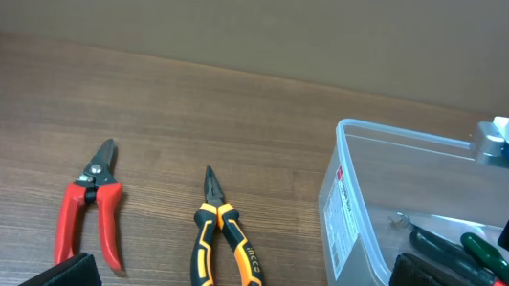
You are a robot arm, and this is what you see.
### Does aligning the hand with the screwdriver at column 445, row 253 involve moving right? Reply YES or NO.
YES

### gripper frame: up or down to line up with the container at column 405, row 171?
down

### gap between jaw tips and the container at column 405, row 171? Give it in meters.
0.288 meters

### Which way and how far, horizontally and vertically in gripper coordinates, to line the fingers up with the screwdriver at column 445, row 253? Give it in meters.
right by 0.194 meters and down by 0.143 meters

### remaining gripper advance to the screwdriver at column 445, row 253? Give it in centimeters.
16.0 centimeters

